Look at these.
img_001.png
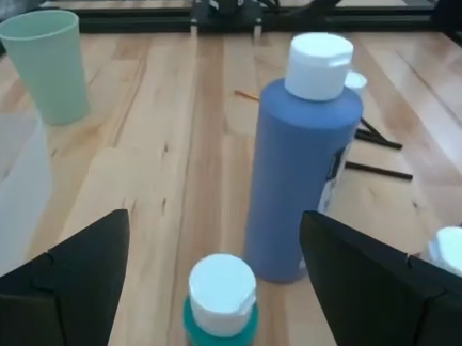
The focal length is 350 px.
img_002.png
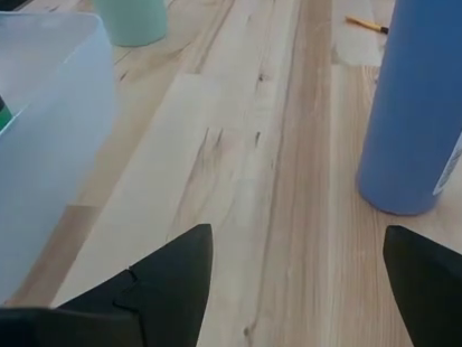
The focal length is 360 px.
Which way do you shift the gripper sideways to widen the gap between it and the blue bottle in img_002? Left
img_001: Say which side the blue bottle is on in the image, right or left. Right
